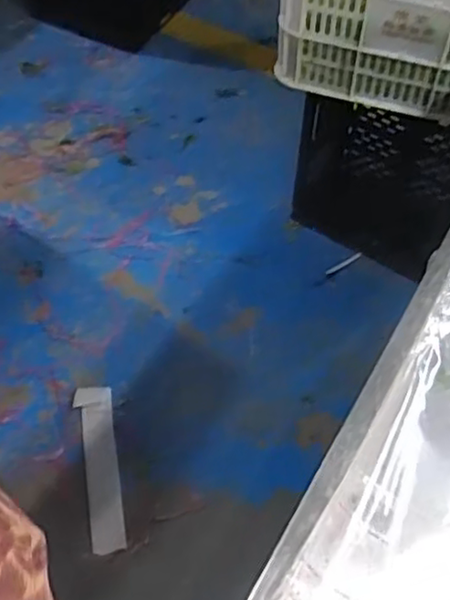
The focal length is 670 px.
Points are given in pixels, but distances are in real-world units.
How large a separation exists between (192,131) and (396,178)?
0.602 m

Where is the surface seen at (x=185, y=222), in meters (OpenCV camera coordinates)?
(-0.102, -0.204, 1.740)

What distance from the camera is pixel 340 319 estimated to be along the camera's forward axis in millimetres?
1521

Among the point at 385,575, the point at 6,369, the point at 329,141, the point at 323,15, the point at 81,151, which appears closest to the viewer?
the point at 385,575

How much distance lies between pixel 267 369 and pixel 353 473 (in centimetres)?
98.6

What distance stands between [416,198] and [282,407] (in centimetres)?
64.0

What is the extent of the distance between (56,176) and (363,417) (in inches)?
60.34

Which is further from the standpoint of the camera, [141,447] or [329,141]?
[329,141]

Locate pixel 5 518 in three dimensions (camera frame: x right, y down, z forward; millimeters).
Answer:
(-88, 88, 272)

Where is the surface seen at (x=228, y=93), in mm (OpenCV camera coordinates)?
(12, -610, 1955)

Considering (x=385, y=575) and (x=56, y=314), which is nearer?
(x=385, y=575)

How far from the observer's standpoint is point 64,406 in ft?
4.789

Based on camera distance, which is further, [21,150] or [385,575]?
[21,150]

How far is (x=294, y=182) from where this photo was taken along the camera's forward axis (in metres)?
1.744

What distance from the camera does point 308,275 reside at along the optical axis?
1628mm

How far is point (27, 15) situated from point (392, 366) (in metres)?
2.105

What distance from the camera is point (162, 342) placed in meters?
1.536

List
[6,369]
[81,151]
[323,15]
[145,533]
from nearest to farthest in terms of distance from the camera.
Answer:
1. [323,15]
2. [145,533]
3. [6,369]
4. [81,151]

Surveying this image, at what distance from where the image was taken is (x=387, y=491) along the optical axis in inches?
18.32

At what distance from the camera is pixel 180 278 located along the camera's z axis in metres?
1.620

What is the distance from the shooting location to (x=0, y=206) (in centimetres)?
168.6

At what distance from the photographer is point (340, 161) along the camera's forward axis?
170.6 centimetres

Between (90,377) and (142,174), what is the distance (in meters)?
0.607
